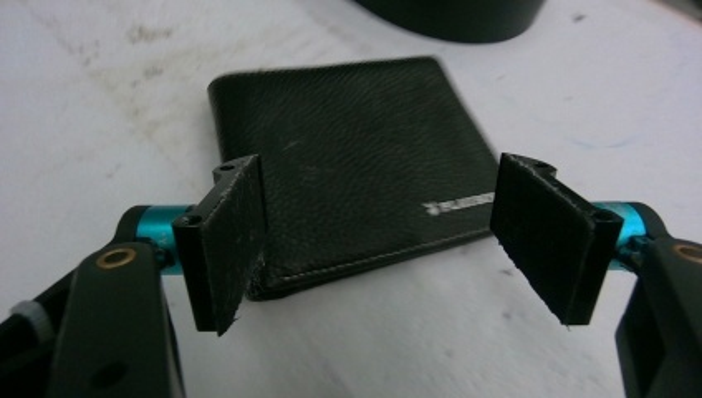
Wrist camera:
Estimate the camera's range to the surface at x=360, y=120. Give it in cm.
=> 15.4 centimeters
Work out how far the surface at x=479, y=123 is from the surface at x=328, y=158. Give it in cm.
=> 8.9 centimeters
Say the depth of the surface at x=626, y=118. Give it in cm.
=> 20.3 centimeters
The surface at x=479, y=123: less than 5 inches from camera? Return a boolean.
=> false
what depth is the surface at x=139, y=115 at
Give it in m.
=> 0.157 meters
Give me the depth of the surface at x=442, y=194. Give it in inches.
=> 5.6 inches
